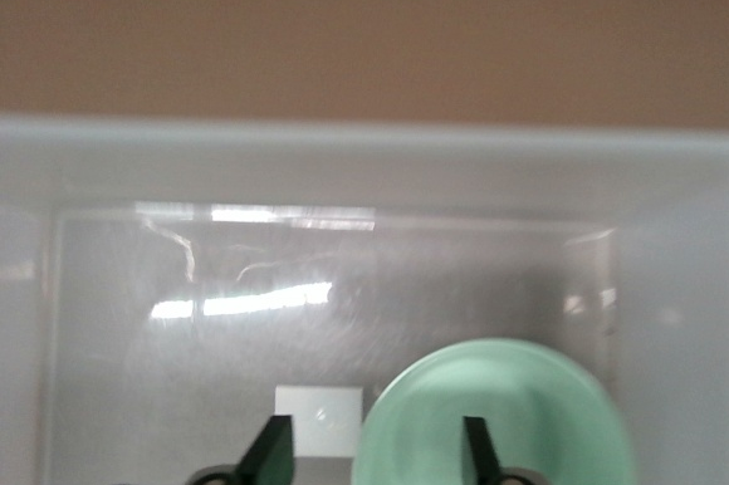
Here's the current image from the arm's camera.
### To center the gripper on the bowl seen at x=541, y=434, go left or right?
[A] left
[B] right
[B] right

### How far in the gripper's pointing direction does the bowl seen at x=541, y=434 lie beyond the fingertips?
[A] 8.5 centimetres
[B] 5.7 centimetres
[A] 8.5 centimetres

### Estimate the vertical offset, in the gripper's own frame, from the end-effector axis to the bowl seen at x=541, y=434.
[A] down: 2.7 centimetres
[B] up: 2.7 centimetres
[A] down: 2.7 centimetres

